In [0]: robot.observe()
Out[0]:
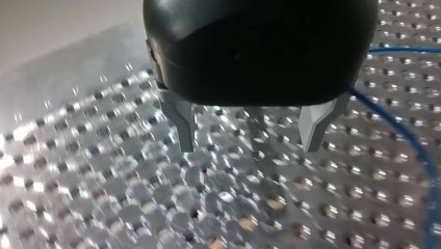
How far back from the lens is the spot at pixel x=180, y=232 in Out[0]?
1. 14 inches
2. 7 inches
2
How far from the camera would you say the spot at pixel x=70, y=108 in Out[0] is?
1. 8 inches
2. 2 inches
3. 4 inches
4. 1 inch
1
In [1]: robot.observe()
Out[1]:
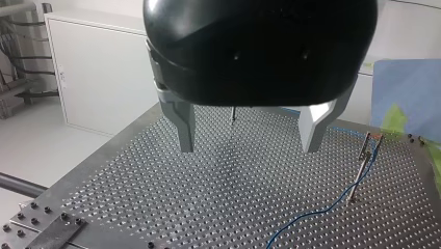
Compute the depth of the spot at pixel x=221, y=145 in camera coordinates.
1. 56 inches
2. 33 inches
2
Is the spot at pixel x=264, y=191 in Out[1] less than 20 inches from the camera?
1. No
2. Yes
1
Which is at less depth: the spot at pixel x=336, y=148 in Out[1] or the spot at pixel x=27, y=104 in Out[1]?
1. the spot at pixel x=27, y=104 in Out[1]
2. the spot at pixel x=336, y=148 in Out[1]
2
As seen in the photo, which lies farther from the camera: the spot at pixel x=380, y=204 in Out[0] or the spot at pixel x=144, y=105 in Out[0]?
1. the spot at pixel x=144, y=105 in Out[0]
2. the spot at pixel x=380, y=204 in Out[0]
1
